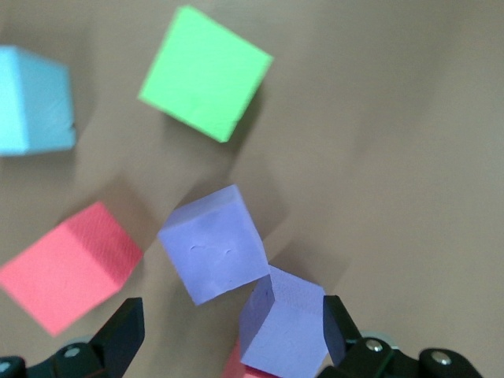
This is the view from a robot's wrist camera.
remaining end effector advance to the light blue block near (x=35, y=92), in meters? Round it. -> Approx. 0.05 m.
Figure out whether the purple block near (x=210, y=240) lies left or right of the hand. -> Left, as far as I can tell.
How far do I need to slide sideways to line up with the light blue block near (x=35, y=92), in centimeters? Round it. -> Approximately 13 cm to the left.
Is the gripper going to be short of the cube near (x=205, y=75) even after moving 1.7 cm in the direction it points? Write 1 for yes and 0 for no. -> 1
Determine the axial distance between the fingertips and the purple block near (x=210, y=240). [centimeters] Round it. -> 4 cm forward.
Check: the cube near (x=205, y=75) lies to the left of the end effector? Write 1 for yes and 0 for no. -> 1
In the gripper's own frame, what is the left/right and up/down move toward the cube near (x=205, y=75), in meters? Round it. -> Move the gripper 0.02 m to the left and 0.13 m up.
